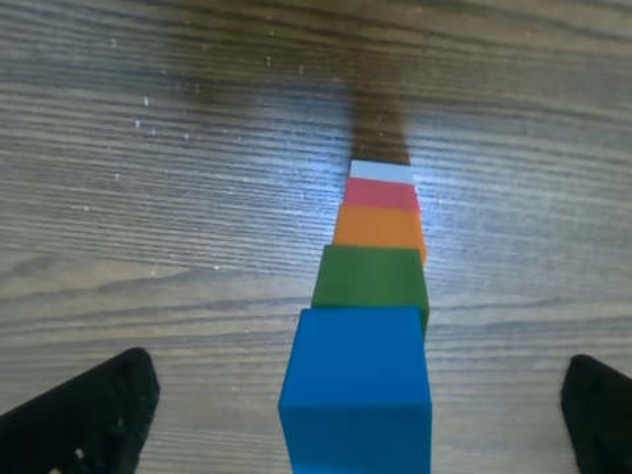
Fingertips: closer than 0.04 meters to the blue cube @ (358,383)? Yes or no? yes
